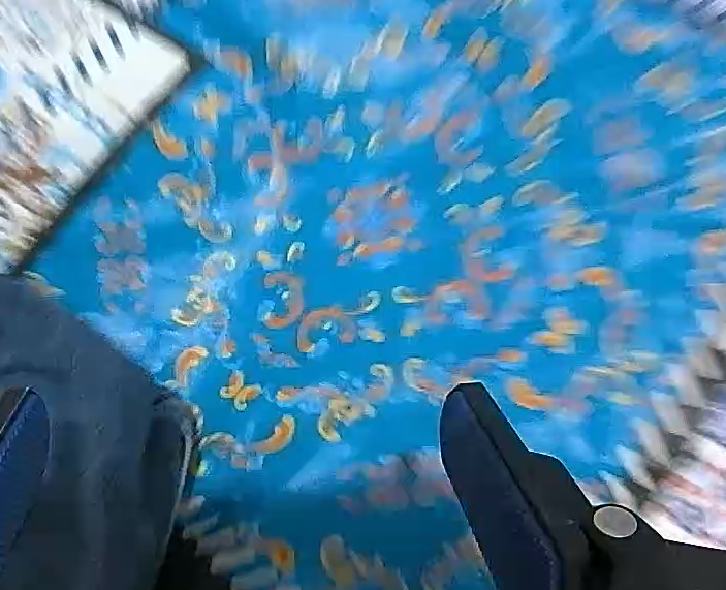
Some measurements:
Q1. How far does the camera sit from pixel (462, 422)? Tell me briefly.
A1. Maybe 11.0 cm.

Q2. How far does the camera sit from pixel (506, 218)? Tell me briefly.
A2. Maybe 20.1 cm.

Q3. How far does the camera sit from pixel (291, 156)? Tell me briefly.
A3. Maybe 20.8 cm.

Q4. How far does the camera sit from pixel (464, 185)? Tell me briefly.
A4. Maybe 20.5 cm.

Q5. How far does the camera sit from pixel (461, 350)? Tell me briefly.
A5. Maybe 18.6 cm.

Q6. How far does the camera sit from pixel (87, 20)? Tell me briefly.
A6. Maybe 22.1 cm.

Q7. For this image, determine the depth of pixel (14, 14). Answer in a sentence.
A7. That's 20.7 cm.

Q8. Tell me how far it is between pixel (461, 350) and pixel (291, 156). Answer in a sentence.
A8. They're about 8.5 cm apart.

